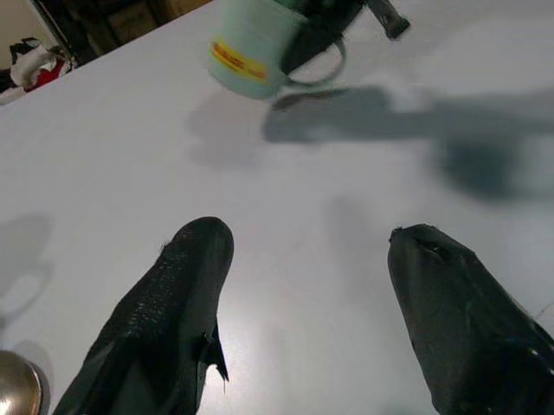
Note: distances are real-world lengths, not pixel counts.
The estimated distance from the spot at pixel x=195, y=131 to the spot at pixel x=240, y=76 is 10.7 centimetres.
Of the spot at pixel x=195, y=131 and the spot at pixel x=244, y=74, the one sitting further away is the spot at pixel x=195, y=131.
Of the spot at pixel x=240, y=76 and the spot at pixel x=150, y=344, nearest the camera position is the spot at pixel x=150, y=344.
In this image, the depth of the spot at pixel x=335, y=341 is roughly 18.5 centimetres.
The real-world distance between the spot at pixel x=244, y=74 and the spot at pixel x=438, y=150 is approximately 15.1 centimetres.
